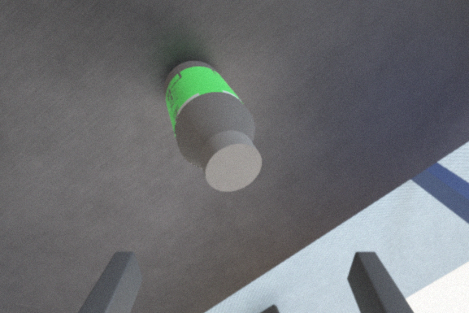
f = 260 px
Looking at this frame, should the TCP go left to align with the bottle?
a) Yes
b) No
a
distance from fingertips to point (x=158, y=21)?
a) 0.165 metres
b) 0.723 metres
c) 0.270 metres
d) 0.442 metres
a
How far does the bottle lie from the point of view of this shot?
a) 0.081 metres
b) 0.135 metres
b
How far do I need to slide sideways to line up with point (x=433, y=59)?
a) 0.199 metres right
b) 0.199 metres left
a
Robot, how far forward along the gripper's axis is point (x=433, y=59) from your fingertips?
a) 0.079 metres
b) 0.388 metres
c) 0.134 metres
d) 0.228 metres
d
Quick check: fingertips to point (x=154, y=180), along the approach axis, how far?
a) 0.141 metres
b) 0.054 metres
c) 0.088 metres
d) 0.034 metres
a
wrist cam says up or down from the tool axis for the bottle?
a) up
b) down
a
